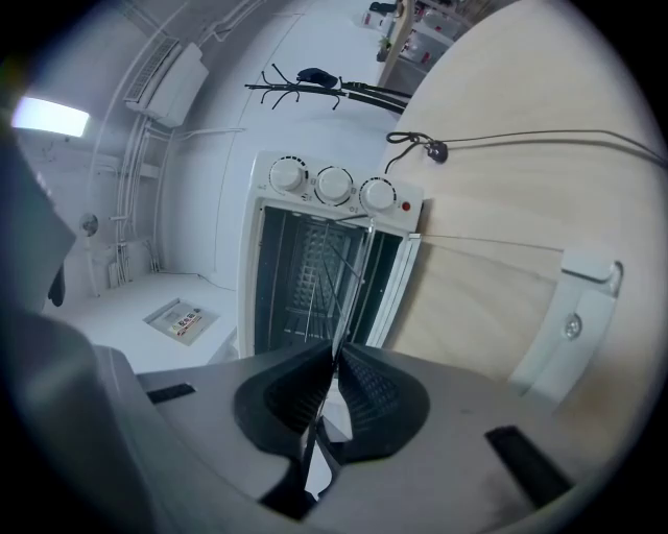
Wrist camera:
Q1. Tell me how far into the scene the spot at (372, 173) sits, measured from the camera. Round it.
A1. 8 inches

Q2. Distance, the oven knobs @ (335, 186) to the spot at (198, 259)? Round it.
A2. 85 inches

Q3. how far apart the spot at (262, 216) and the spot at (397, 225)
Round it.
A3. 8 inches

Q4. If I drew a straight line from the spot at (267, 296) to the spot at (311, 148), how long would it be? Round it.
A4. 63 inches

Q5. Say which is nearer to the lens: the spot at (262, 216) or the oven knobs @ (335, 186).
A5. the oven knobs @ (335, 186)

